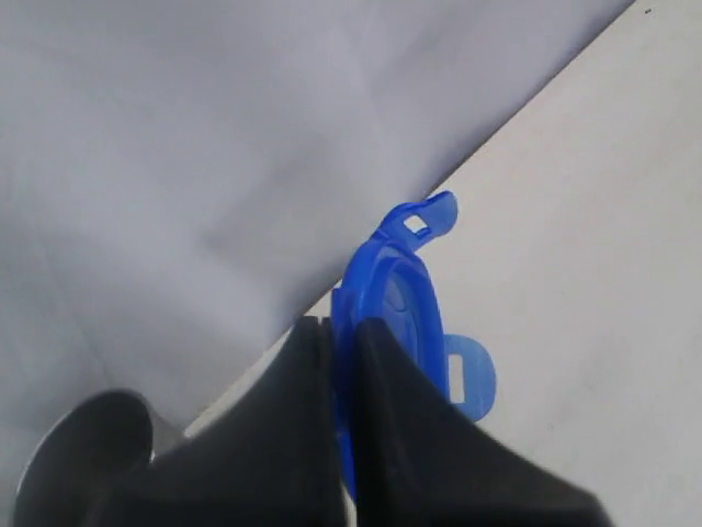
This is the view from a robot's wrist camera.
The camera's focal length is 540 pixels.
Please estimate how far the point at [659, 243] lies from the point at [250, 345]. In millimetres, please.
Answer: 330 mm
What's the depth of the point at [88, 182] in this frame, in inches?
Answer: 13.2 in
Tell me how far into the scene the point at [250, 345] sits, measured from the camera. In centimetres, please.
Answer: 47.1 cm
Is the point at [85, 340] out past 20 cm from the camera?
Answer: yes
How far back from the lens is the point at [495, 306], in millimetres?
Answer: 411 mm
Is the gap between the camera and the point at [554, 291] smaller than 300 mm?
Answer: no
